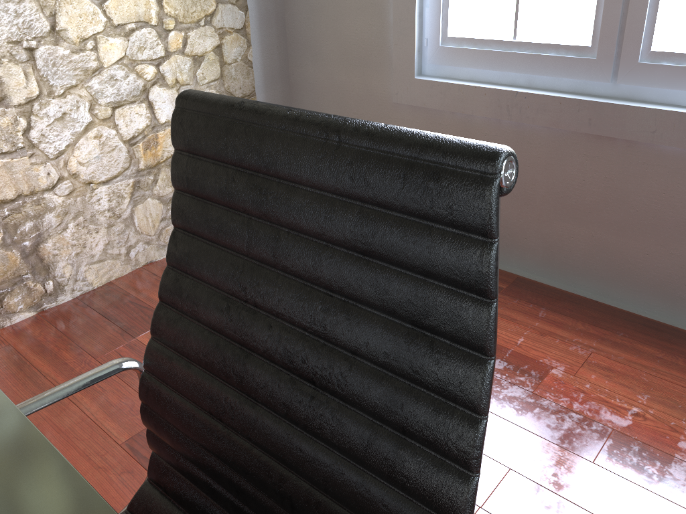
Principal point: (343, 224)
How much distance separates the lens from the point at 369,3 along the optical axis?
94.0 inches

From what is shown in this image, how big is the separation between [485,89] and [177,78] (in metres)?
1.20

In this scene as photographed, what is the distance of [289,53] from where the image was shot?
110 inches

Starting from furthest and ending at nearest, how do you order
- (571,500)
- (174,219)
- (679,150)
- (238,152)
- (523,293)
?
(523,293)
(679,150)
(571,500)
(174,219)
(238,152)

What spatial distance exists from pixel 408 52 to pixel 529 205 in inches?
29.9

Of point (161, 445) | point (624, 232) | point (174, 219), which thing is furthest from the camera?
point (624, 232)

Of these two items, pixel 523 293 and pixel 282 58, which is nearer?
pixel 523 293

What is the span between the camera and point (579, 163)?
204 centimetres

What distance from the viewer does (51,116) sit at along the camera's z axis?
2.02 metres

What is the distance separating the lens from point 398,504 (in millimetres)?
550

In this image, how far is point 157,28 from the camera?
2.24 meters

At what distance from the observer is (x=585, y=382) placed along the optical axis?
1.72 meters

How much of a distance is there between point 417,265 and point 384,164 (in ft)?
0.30

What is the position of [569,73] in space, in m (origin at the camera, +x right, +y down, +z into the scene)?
(0.77, -0.51, 2.02)

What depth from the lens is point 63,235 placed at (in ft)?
7.08

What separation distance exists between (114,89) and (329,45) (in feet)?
3.07

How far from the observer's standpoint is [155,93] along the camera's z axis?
2.29 m

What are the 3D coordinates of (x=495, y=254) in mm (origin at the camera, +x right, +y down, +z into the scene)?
(121, 24, 471)

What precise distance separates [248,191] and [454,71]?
187 cm

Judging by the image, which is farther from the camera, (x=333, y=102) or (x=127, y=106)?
(x=333, y=102)

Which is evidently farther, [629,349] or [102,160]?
[102,160]

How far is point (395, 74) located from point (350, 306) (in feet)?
6.45

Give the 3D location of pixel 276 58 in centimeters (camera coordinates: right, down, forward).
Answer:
(-31, -77, 274)
